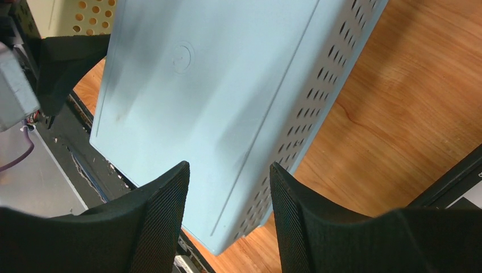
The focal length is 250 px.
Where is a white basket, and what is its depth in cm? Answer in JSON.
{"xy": [226, 72], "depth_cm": 17.0}
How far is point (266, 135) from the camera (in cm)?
16.1
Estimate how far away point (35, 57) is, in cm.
20.4
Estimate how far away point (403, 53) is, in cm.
18.8
